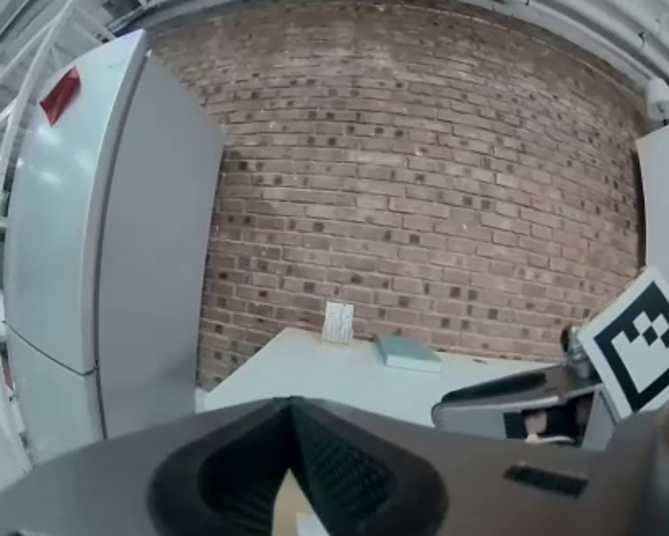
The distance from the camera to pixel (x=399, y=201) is 92.6 centimeters.
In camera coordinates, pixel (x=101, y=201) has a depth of 37.7 centimeters.
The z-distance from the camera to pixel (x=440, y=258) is 91.8 centimeters.
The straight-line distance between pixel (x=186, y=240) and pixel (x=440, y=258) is 91.2 centimeters.
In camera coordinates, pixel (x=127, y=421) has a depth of 46.8 centimeters.
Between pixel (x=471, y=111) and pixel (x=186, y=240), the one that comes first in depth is pixel (x=186, y=240).
